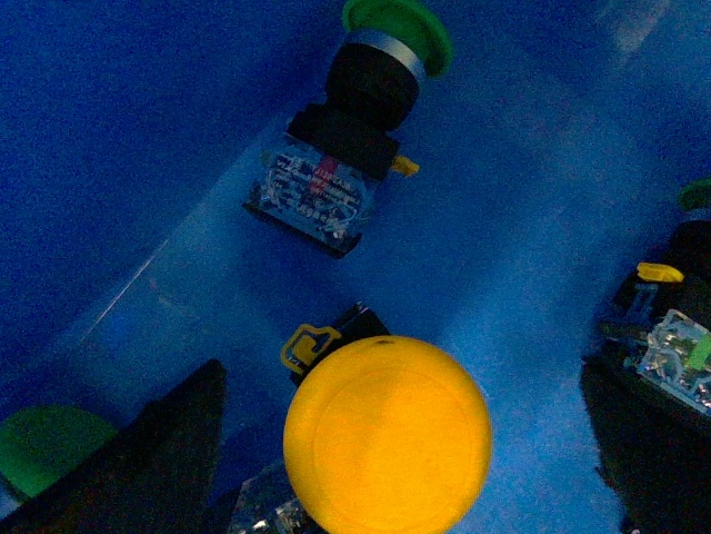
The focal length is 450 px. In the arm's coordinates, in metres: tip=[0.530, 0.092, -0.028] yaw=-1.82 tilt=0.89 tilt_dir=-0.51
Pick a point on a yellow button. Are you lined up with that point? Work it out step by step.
Yellow button: at (388, 435)
Where the gripper would land if lowered vertically: (394, 368)
Error right in the picture ≈ -0.010 m
Error up in the picture ≈ -0.014 m
Picture right, in the arm's axes = (cos(yaw), sin(yaw)) = (cos(-1.82), sin(-1.82)) = (-0.247, -0.969)
Picture up, in the arm's axes = (-sin(yaw), cos(yaw)) = (0.969, -0.247)
Move = error right · picture right + error up · picture up = -0.010 · (-0.247, -0.969) + (-0.014) · (0.969, -0.247) = (-0.011, 0.013) m
Goal = tip + move = (0.530, 0.092) + (-0.011, 0.013) = (0.519, 0.105) m
Distance to move = √((-0.011)² + 0.013²) = 0.017 m
Lined up (within 0.02 m)? 0.017 < 0.02, so yes
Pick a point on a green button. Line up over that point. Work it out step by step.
Green button: at (367, 78)
Where the gripper would land if lowered vertically: (394, 368)
Error right in the picture ≈ -0.007 m
Error up in the picture ≈ 0.083 m
Picture right, in the arm's axes = (cos(yaw), sin(yaw)) = (cos(-1.82), sin(-1.82)) = (-0.247, -0.969)
Picture up, in the arm's axes = (-sin(yaw), cos(yaw)) = (0.969, -0.247)
Move = error right · picture right + error up · picture up = -0.007 · (-0.247, -0.969) + 0.083 · (0.969, -0.247) = (0.082, -0.014) m
Goal = tip + move = (0.530, 0.092) + (0.082, -0.014) = (0.612, 0.078) m
Distance to move = √(0.082² + (-0.014)²) = 0.083 m
Already lined up (within 0.02 m)? 0.083 ≥ 0.02, so no
